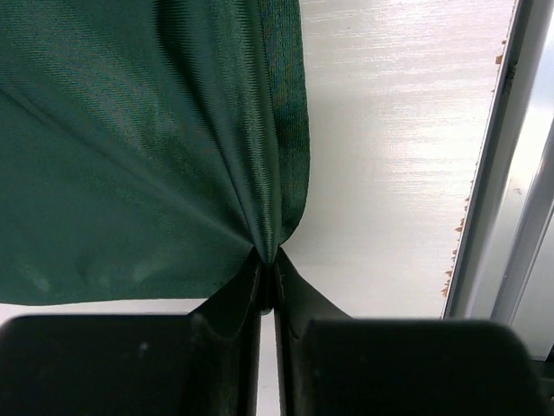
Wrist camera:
- how far past the spot at pixel (x=253, y=175) is the spot at pixel (x=527, y=308), depth-wise
A: 5.9 cm
B: 0.6 cm
C: 2.7 cm
D: 1.3 cm
- C
- Check whether the distance from the camera to the spot at pixel (x=328, y=218) exceeds 30 cm.
A: Yes
B: No
- B
- depth from camera for the spot at pixel (x=271, y=39)
A: 10.4 cm
B: 7.2 cm
- A
- Camera distance of the spot at pixel (x=488, y=252)?
A: 6.4 cm
B: 13.8 cm
- B
- Give me the range from the camera to the spot at pixel (x=513, y=232).
A: 6.8 cm
B: 13.2 cm
C: 3.5 cm
D: 1.8 cm
- B
